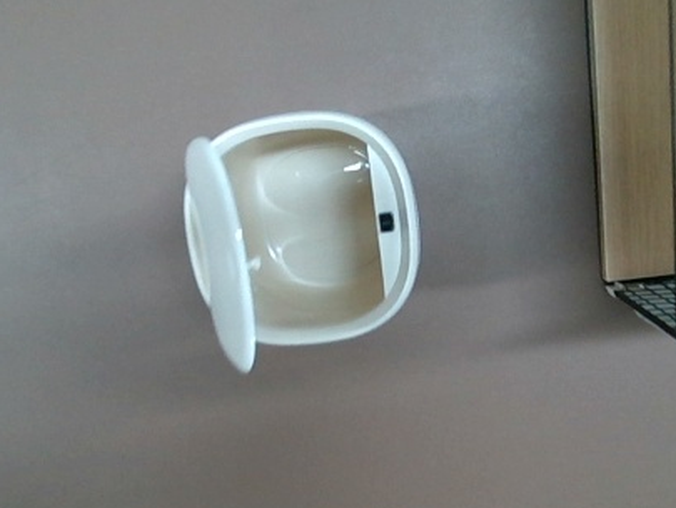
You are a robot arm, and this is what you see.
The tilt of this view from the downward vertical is 11°.
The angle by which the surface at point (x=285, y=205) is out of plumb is 90°.
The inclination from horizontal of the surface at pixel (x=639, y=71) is 1°.
